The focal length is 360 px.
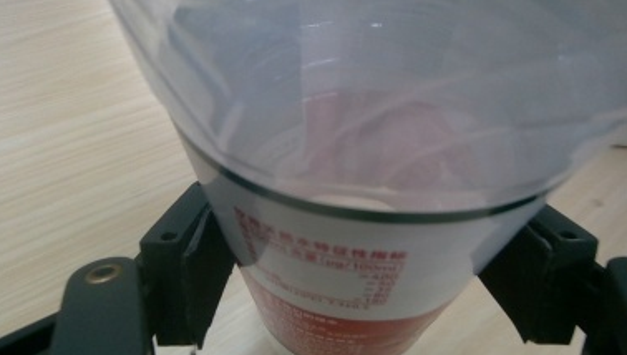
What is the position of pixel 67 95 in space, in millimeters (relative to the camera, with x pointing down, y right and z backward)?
(-55, -165, -237)

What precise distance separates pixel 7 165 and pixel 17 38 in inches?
5.48

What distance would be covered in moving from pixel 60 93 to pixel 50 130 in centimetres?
3.6

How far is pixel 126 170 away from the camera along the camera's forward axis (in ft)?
0.661

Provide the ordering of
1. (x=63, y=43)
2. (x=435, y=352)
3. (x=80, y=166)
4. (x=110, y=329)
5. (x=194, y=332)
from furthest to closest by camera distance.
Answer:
(x=63, y=43)
(x=80, y=166)
(x=435, y=352)
(x=194, y=332)
(x=110, y=329)

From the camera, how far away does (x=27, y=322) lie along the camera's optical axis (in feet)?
0.485

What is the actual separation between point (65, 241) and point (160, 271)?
0.457 feet

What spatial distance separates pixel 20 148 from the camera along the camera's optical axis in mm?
206

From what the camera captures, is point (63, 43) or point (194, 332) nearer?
point (194, 332)

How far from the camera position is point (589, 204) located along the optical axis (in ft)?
0.679

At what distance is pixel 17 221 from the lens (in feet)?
0.580

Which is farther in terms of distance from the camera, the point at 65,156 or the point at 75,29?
the point at 75,29

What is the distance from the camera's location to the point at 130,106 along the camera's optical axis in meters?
0.234

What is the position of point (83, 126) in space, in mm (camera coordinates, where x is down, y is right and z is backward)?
(-31, -142, -220)

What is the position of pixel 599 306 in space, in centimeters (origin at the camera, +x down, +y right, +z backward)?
(2.3, 5.2, -6.5)

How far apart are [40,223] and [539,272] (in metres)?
0.210

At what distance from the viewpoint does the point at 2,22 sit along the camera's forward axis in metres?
0.287

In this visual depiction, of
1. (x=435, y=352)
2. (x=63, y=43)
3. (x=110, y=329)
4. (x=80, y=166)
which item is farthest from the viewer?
(x=63, y=43)

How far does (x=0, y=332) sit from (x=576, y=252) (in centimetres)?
19.9

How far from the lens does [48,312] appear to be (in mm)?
151

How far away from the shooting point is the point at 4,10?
0.300 m

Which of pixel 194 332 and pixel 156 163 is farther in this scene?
pixel 156 163

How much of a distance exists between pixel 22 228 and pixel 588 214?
0.300 metres
